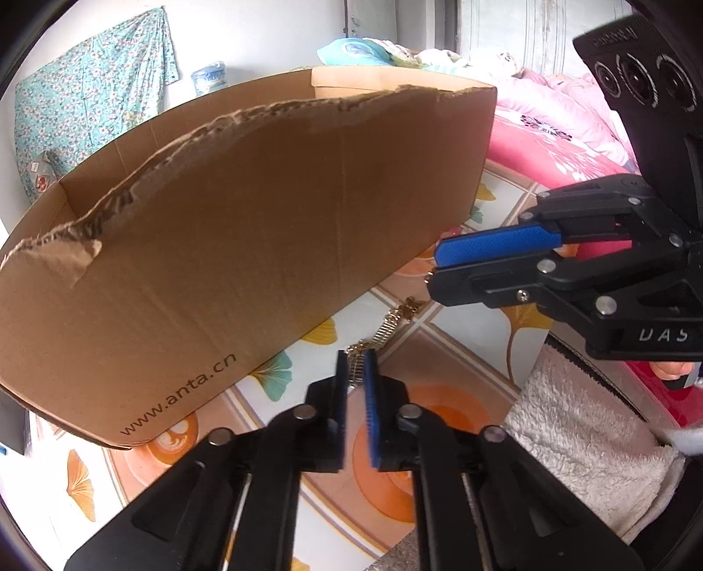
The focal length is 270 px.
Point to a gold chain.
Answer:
(387, 329)

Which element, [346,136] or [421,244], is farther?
[421,244]

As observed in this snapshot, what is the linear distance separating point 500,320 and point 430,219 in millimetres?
70

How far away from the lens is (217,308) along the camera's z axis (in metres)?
0.086

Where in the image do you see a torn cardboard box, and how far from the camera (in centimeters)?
(264,220), 7.8 centimeters

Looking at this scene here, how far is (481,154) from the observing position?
145 mm

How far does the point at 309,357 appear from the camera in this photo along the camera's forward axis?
0.128 metres

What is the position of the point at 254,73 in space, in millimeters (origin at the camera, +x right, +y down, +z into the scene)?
(-745, -1700, 1431)

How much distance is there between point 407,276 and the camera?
0.155 meters

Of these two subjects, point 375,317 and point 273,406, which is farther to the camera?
point 375,317

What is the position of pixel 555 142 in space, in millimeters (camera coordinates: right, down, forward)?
(346, -263, 308)

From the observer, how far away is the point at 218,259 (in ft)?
0.245

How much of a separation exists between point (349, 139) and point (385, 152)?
20 millimetres

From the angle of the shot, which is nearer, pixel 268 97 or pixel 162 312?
pixel 162 312

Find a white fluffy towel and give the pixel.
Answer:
(584, 439)

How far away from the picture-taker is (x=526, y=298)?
64 mm

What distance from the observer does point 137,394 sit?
77 millimetres

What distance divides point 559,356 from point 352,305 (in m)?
0.129

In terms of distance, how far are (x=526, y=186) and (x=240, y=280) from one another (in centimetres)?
27.5

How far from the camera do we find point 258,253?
8.5 cm
